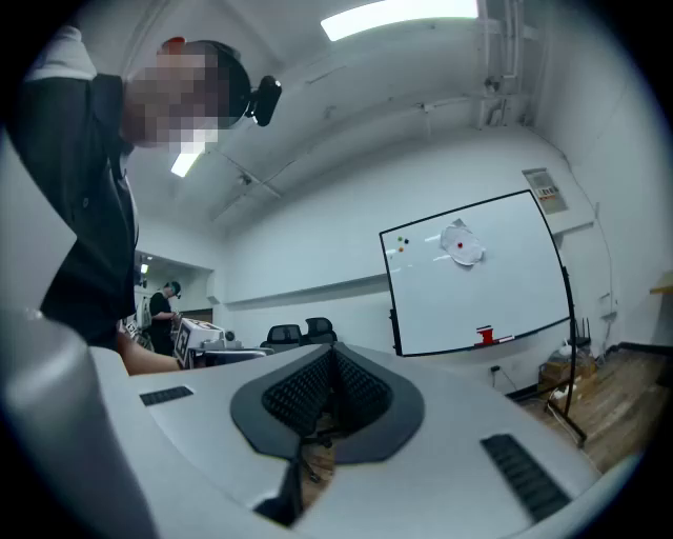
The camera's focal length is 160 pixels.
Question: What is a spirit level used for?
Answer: A spirit level is used to check whether a surface is perfectly horizontal or vertical.

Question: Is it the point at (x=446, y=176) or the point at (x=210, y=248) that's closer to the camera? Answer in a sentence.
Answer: Between the point at (x=446, y=176) and the point at (x=210, y=248), the one closer to the camera is the point at (x=446, y=176).

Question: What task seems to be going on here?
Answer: Unclear; the gripper looks empty

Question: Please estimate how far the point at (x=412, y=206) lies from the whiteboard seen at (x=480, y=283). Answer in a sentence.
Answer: The segment joining the point at (x=412, y=206) and the whiteboard seen at (x=480, y=283) has a length of 3 ft.

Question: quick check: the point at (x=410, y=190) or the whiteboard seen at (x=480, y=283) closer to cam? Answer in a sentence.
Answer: Comparing how far the point at (x=410, y=190) and the whiteboard seen at (x=480, y=283) are from the camera, the nearer is the whiteboard seen at (x=480, y=283).

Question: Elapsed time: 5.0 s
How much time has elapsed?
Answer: The elapsed time is 5.0 seconds.

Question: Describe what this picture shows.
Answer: A fisheye view of a white-walled room with a whiteboard on a stand, a person in dark clothes leaning in at the left, another person working in the background, and a grey and black gripper in the foreground.

